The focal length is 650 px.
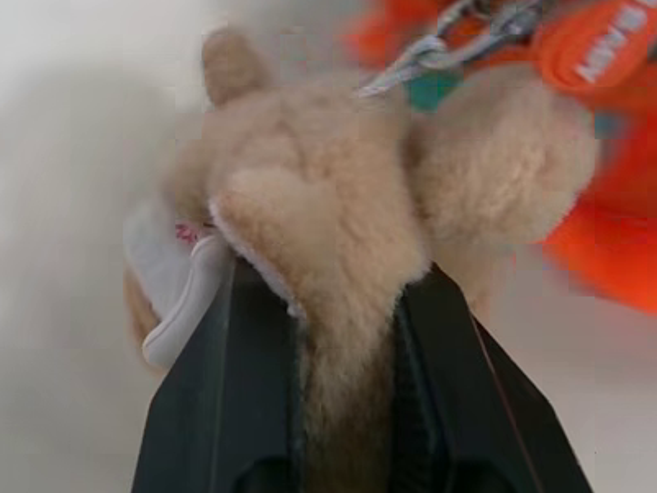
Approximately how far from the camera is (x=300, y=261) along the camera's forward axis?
0.071 metres

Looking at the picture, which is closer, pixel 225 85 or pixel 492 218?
pixel 492 218

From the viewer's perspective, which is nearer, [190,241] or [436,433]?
[436,433]

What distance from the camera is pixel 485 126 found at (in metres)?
0.083

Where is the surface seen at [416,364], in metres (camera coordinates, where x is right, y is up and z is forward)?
(0.009, -0.012, 0.067)

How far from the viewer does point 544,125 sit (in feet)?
0.268

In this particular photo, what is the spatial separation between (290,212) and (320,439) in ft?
0.083

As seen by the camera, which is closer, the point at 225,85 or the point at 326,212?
the point at 326,212

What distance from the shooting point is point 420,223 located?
0.082 meters

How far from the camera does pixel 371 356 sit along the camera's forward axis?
0.073 metres

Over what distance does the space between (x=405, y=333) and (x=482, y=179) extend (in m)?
0.023

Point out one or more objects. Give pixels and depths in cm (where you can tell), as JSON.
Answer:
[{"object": "plush toy", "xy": [369, 210], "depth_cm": 7.7}, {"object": "metal clip", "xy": [477, 30]}]

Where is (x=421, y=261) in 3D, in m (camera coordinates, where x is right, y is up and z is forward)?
(0.011, -0.002, 0.078)

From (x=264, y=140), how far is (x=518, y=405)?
0.146 feet

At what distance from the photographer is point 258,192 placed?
0.236ft

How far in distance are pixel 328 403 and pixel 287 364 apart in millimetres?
11

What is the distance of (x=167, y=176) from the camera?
0.111 metres

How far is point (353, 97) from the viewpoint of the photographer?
9.1cm
